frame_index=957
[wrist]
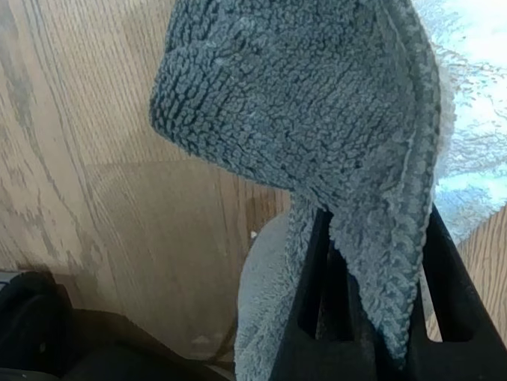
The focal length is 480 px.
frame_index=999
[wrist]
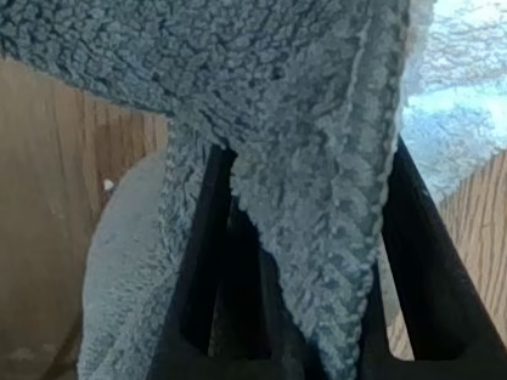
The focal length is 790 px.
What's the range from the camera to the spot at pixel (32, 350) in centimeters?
57.7
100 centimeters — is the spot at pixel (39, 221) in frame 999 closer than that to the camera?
yes
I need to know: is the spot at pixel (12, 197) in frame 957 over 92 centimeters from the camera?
no
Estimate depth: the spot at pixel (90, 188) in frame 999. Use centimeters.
51.8
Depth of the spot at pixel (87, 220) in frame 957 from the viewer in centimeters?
55.0
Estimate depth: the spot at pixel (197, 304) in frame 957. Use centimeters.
56.9
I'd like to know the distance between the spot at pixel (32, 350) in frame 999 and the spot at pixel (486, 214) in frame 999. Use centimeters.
33.6
